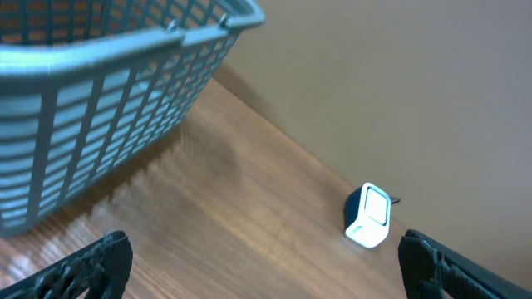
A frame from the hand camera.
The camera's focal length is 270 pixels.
Fingertips: closer than 10 cm to the basket at (98, 91)? Reply YES or NO.
=> NO
